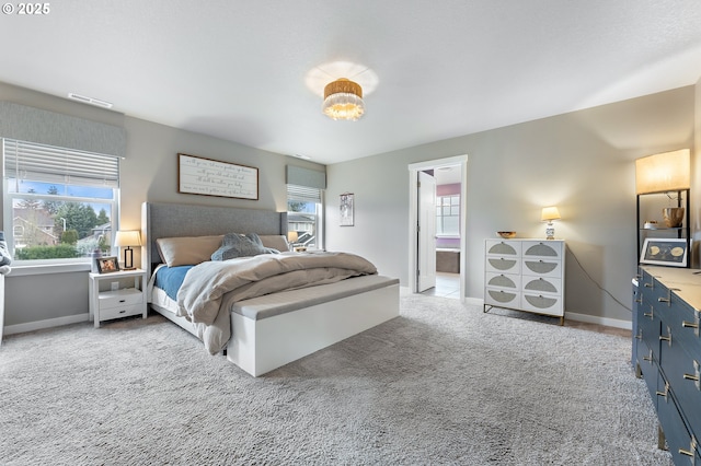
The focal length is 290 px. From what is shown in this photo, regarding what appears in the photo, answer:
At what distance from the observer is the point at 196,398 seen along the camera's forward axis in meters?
1.79

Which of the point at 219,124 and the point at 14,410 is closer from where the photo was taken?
the point at 14,410

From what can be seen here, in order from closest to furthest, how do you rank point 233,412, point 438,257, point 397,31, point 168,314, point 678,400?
point 678,400, point 233,412, point 397,31, point 168,314, point 438,257

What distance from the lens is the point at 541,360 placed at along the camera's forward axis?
7.61ft

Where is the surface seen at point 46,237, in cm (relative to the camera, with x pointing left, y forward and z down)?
(323, 312, 5)

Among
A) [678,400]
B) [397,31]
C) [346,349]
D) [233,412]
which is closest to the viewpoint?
[678,400]

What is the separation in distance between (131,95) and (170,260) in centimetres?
179

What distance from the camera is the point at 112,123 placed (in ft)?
11.2

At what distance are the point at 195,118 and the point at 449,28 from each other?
3.07 m

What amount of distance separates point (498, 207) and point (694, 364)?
124 inches

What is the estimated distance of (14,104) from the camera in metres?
2.81

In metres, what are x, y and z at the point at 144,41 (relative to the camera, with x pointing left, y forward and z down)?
(1.50, 2.14, -1.40)

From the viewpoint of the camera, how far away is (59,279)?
3127 mm

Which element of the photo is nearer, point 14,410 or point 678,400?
point 678,400

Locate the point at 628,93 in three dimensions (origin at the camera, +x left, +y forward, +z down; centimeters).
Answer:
(-279, 294, -140)

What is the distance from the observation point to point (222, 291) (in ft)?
7.32

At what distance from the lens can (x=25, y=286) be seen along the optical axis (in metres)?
2.94

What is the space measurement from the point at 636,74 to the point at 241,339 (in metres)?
4.00

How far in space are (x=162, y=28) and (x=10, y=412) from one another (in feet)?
8.23

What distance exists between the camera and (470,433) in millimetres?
1487

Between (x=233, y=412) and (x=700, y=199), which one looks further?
(x=700, y=199)

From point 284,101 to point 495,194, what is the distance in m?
2.94

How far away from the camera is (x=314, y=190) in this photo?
593 centimetres
